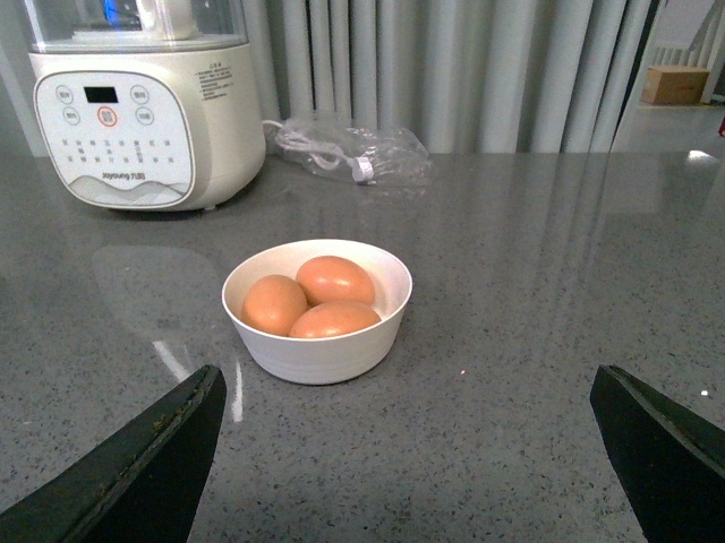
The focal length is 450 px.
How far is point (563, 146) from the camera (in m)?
0.723
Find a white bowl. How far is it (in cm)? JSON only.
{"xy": [323, 361], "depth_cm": 24.8}
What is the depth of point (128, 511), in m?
0.069
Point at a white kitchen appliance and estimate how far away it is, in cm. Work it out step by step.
Pixel: (150, 119)
Edge pixels: (35, 105), (257, 105)
Size in the image = 257 - 35 = 222 px
Real size: about 21.6 cm
Depth = focal length * real size / size in the image = 450 * 21.6 / 222 = 43.8 cm
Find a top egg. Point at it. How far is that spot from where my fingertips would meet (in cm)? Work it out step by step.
Where the fingertips would meet: at (399, 378), depth: about 10.0 cm
Top egg: at (331, 277), depth: about 30.1 cm
Forward = object depth - fingertip depth = 30.1 - 10.0 = 20.1 cm
Right of the fingertips: about -2.9 cm
Down from the fingertips: about -2.2 cm
Total distance = sqrt(forward^2 + right^2 + down^2) = sqrt(20.1^2 + (-2.9)^2 + (-2.2)^2) = 20.4 cm
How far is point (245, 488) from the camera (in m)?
0.215
